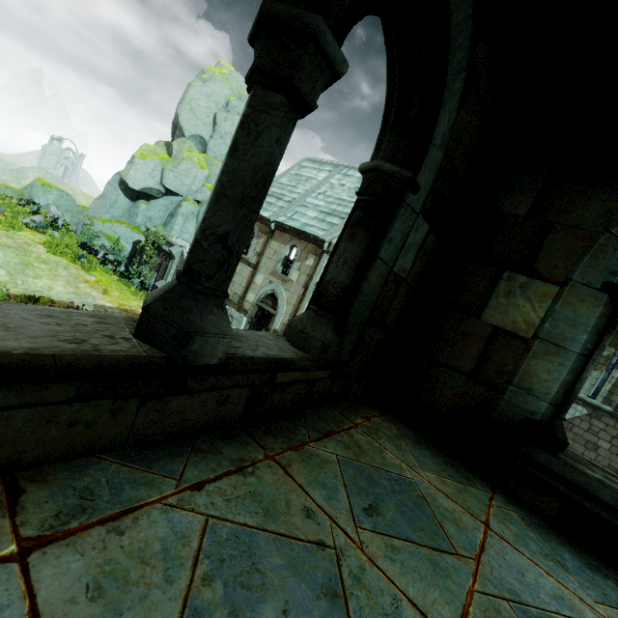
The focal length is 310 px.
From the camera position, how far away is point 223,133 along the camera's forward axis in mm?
27188

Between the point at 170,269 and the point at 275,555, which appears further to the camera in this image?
the point at 170,269

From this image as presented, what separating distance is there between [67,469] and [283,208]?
65.2ft

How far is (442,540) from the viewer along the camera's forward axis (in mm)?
1378

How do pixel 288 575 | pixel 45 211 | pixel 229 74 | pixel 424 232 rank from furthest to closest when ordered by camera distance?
1. pixel 229 74
2. pixel 45 211
3. pixel 424 232
4. pixel 288 575

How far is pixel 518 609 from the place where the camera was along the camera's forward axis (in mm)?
1183

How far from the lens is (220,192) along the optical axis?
109 cm

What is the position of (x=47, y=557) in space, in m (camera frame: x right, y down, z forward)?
(-0.61, 0.58, 0.72)

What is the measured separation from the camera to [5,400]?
777 millimetres

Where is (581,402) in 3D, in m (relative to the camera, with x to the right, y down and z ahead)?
(12.03, 4.11, 13.62)

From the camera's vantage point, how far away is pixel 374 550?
1.15m

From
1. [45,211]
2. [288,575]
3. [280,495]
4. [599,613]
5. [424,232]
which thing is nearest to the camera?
[288,575]

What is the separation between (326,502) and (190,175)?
28025 mm

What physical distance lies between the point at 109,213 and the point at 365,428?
28.8 meters

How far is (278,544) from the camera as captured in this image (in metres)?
1.01

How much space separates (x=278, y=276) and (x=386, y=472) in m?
17.1

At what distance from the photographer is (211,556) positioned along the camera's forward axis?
88 cm

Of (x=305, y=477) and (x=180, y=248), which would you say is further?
(x=180, y=248)

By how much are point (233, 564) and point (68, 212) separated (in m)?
33.5

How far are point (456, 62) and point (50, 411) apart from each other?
2306 mm

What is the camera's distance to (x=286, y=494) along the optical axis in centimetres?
123

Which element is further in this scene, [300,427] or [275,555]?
[300,427]

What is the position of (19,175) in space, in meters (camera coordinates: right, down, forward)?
(-51.36, -23.75, 54.88)
